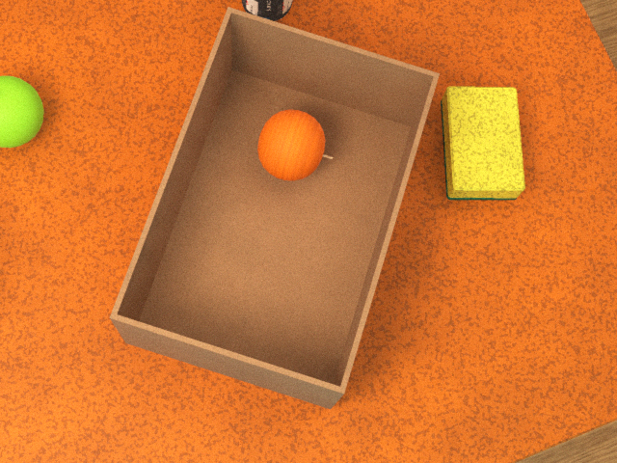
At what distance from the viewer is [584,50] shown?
3.329ft

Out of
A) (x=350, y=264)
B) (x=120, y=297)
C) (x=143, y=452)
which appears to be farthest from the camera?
(x=350, y=264)

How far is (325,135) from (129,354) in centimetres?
28.8

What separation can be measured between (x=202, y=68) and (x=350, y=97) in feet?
0.509

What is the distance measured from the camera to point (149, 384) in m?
0.884

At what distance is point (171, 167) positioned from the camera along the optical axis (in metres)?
0.819

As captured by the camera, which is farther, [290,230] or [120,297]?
[290,230]

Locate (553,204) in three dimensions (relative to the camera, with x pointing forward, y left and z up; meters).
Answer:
(0.963, -0.246, 0.028)

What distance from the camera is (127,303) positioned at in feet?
2.665

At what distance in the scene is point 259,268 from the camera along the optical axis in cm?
92.0

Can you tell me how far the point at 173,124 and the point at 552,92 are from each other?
1.292ft

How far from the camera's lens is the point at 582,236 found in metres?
0.955

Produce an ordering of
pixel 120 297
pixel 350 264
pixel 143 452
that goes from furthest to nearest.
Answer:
pixel 350 264 > pixel 143 452 > pixel 120 297

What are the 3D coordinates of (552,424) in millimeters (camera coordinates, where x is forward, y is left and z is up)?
(900, -229, -181)

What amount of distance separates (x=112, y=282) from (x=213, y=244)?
0.102 metres

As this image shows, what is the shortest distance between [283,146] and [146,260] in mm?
167

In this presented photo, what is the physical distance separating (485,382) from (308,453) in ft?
0.593

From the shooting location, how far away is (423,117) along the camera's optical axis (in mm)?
849

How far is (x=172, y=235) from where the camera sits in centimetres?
92.3

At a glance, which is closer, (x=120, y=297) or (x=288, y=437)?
(x=120, y=297)

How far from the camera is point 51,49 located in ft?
3.188

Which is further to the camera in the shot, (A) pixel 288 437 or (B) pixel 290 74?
(B) pixel 290 74

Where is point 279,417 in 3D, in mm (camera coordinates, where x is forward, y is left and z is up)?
(884, 27, -171)
